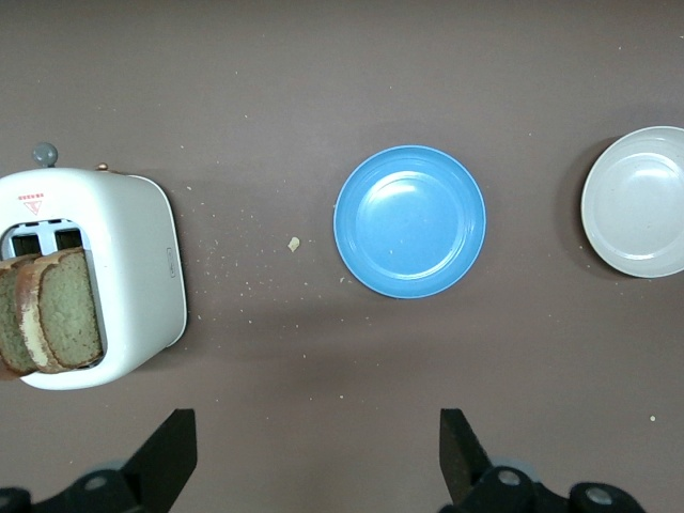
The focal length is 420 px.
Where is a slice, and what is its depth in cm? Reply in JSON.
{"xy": [56, 305], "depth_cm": 35.8}
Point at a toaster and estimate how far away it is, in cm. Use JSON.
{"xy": [114, 214], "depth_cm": 41.2}
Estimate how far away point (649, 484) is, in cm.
61.0
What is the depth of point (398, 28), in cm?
53.5
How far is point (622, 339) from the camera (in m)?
0.59
